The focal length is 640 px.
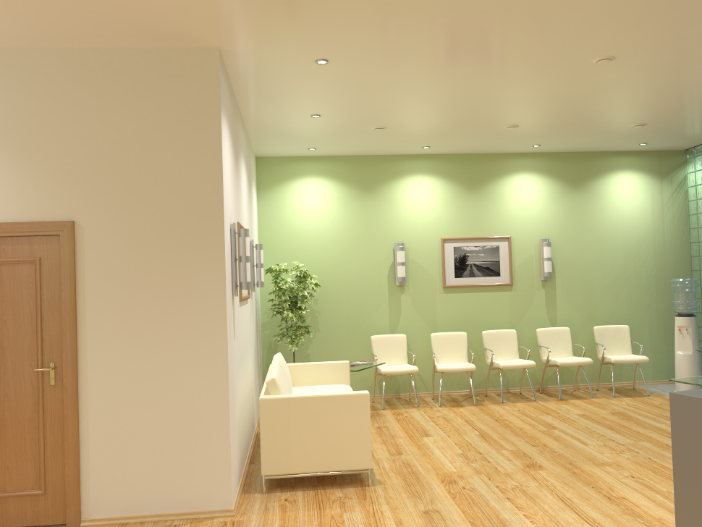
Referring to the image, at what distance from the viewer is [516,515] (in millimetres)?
4354

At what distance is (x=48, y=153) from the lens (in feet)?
14.8

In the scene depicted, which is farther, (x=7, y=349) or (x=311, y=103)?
(x=311, y=103)

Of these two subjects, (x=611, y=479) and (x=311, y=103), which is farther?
(x=311, y=103)

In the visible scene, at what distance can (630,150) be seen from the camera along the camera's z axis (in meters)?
9.18

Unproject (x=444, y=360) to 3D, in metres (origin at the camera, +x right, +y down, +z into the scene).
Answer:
(1.26, 1.30, 8.58)

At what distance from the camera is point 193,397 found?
4.56 m

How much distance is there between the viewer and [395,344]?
8.64m

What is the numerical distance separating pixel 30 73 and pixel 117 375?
7.24ft

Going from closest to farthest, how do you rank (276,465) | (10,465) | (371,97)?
(10,465)
(276,465)
(371,97)

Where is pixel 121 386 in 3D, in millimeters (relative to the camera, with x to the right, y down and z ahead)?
(-1607, 866, 4525)

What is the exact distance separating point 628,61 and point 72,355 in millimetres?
4864

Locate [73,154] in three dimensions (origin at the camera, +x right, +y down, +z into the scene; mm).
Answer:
(-1954, -767, 4538)

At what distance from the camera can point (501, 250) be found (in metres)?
8.98

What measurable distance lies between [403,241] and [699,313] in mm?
4332

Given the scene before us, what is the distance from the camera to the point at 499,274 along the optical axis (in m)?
8.96

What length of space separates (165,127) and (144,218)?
67cm

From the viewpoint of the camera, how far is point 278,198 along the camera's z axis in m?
8.74

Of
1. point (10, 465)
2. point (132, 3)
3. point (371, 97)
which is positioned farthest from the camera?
point (371, 97)

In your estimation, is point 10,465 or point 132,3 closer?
point 132,3

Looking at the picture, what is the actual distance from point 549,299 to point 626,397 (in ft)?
5.32

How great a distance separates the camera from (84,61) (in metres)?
4.56

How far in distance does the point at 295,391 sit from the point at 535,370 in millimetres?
3949
